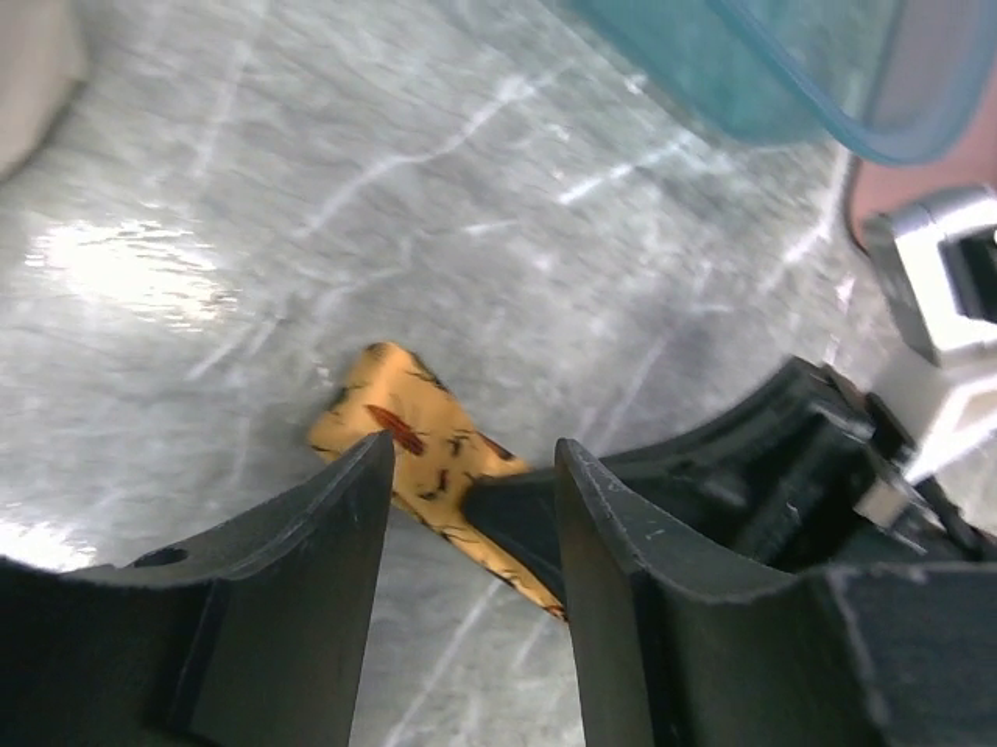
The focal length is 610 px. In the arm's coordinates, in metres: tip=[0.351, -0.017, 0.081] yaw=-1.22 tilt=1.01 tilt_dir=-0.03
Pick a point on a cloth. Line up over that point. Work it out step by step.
Cloth: at (390, 392)
Going straight down, the gripper lands at: (377, 432)
Offset right in the image ≈ -0.001 m
Offset up in the image ≈ 0.014 m
Image right, in the arm's axes = (cos(yaw), sin(yaw)) = (cos(-1.22), sin(-1.22)) = (0.344, -0.939)
Image up, in the arm's axes = (-sin(yaw), cos(yaw)) = (0.939, 0.344)
Move = offset right × image right + offset up × image up = -0.001 × (0.344, -0.939) + 0.014 × (0.939, 0.344) = (0.013, 0.006) m
Target = tip + move = (0.351, -0.017) + (0.013, 0.006) = (0.364, -0.011) m
Distance to move = √(0.013² + 0.006²) = 0.014 m
Lined up to begin with (within 0.02 m)? 0.014 < 0.02, so yes
